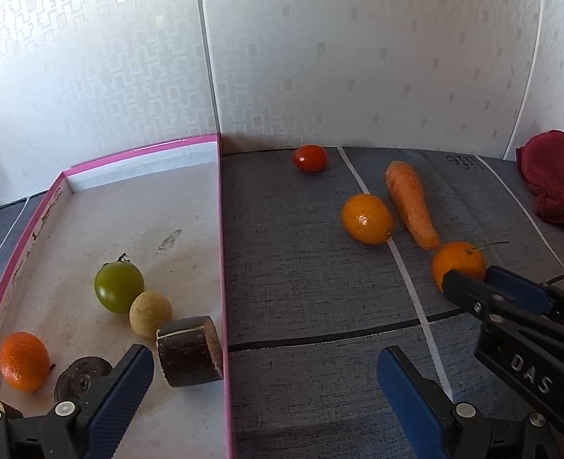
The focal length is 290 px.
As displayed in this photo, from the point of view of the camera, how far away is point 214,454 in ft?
0.352

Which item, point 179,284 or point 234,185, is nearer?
point 179,284

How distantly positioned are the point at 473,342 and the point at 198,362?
0.165 m

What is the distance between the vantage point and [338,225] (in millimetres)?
222

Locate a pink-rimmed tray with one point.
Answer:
(216, 266)

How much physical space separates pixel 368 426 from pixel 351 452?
0.016m

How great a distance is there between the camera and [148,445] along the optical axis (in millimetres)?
107

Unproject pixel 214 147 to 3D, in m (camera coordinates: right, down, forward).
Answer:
(-0.065, -0.082, 0.275)

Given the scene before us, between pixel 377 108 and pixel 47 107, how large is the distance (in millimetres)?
349

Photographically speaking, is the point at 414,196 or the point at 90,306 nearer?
the point at 90,306

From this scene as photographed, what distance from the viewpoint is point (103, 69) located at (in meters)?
0.208

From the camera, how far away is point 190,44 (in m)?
0.214

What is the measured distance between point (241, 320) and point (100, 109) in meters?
0.249

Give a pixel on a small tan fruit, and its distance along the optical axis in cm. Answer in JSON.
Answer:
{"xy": [150, 313], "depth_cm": 14.4}

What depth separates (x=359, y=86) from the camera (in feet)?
0.853

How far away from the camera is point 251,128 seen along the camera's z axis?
0.284 meters

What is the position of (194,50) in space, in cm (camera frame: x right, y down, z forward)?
(-7.5, -16.4, 21.8)

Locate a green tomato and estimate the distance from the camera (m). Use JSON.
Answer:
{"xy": [119, 286], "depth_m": 0.152}

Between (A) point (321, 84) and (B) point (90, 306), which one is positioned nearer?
(B) point (90, 306)

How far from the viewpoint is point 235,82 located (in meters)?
0.248
